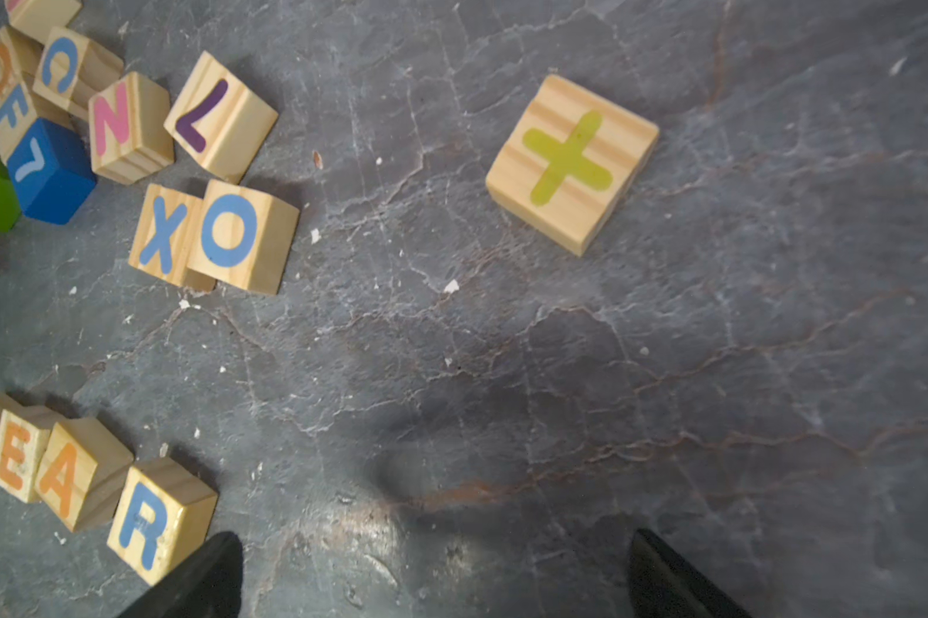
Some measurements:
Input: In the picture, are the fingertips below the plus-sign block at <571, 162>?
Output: yes
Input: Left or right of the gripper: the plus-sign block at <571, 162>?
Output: right
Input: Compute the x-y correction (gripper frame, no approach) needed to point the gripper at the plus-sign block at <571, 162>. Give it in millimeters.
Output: right: 32 / up: 81
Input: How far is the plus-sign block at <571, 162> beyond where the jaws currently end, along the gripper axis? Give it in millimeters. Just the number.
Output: 41
